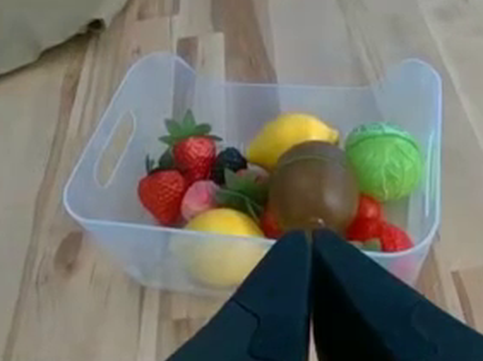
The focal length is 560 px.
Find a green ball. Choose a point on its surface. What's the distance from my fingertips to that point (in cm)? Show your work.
Where the fingertips would meet: at (312, 254), depth ~ 10.9 cm
Green ball: at (381, 146), depth ~ 33.3 cm
Ahead = object depth - fingertip depth = 33.3 - 10.9 = 22.4 cm
Right of the fingertips ~ 6.3 cm
Down from the fingertips ~ -2.6 cm
Straight-line distance = sqrt(ahead**2 + right**2 + down**2) = sqrt(22.4**2 + 6.3**2 + (-2.6)**2) = 23.4 cm
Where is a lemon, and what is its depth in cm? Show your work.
Location: (293, 129)
Edge pixels: (246, 153), (322, 123)
Apparent size = sqrt((322 - 246)**2 + (153 - 123)**2) = 82 px
Physical size ~ 5.5 cm
Distance = focal length * physical size / apparent size = 560 * 5.5 / 82 = 37.6 cm
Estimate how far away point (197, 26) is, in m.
0.53
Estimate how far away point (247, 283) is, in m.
0.08
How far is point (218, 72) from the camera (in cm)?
48.0
